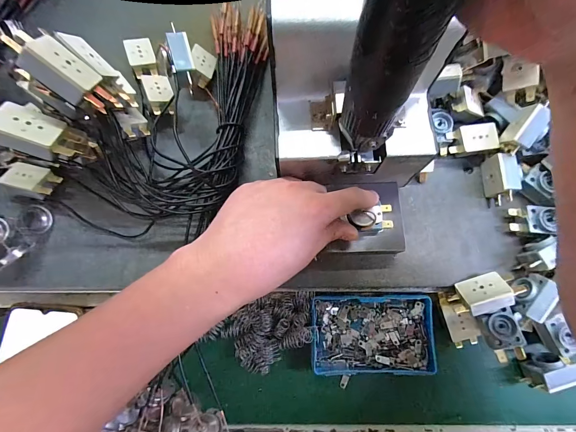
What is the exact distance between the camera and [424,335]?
0.924 feet

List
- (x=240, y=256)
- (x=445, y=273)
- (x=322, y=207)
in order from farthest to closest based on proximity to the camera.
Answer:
(x=445, y=273)
(x=322, y=207)
(x=240, y=256)

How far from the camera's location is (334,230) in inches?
9.64

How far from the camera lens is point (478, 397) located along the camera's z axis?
28.4 centimetres

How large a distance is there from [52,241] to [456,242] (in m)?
0.402

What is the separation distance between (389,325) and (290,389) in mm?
116

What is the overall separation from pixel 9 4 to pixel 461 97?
527 mm

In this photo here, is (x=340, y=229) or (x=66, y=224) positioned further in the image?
(x=66, y=224)

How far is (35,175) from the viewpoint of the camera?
0.289m

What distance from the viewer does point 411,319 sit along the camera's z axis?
289mm

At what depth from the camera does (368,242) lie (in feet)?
0.886

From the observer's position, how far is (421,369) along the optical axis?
27.4cm

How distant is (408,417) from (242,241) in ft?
0.848

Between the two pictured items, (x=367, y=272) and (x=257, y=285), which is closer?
(x=257, y=285)

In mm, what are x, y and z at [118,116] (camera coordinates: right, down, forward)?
(-171, -100, 294)

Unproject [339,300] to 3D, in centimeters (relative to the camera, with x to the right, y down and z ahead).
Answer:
(5.2, 8.5, 29.3)

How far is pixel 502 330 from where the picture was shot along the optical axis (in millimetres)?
260

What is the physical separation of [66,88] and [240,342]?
0.836ft

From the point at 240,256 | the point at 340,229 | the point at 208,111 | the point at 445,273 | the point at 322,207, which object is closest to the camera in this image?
the point at 240,256

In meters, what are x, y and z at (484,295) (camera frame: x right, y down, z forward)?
(0.173, 0.071, 0.258)

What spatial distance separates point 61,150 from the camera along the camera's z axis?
0.720 ft

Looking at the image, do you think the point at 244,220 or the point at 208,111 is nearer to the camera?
the point at 244,220

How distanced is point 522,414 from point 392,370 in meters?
0.131
